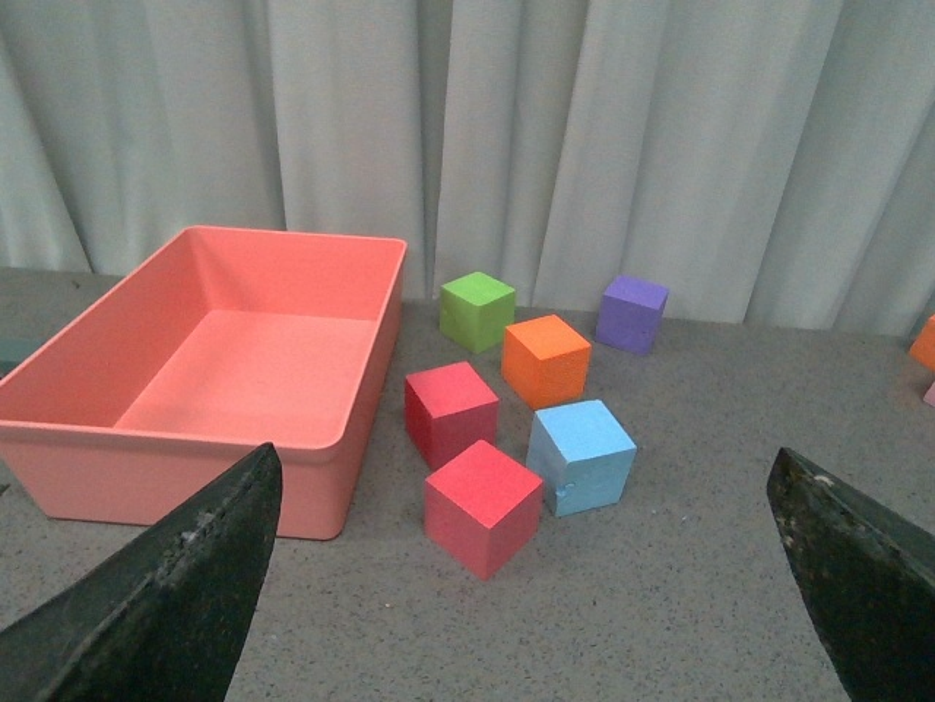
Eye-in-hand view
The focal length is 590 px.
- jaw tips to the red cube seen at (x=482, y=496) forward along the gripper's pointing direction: 21.0 cm.
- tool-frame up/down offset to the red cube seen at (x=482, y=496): Down: 20.5 cm.
